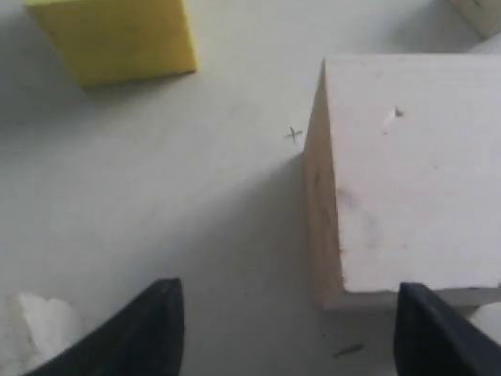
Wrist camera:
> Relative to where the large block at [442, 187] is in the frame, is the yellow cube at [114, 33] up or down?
up
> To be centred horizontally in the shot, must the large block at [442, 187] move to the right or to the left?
left
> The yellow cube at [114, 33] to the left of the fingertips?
yes
